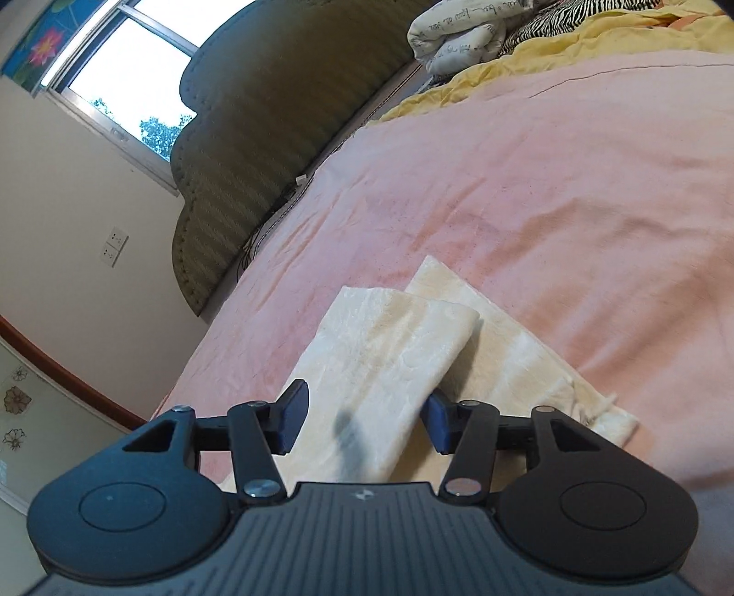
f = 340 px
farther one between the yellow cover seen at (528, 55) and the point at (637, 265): yellow cover seen at (528, 55)
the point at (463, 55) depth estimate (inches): 20
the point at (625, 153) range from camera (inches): 5
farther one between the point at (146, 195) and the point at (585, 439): point at (146, 195)
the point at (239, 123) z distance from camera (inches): 47
